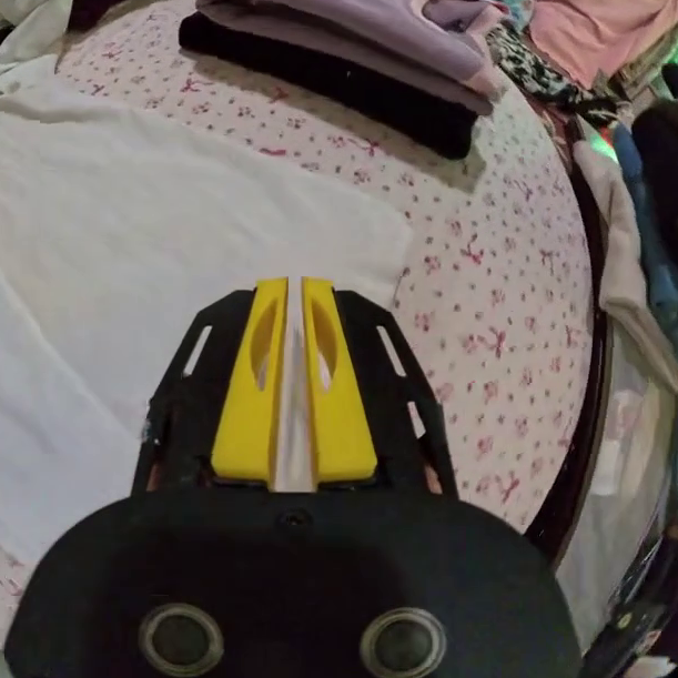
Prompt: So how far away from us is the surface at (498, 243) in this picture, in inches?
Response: 10.6 inches

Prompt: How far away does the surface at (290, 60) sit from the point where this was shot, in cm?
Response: 21.5 centimetres

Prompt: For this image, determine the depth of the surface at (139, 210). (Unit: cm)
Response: 18.2 centimetres

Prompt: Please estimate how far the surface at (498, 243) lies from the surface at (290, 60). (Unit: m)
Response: 0.267 metres

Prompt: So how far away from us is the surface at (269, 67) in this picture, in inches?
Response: 8.8 inches

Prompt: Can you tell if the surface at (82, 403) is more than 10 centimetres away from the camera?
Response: Yes

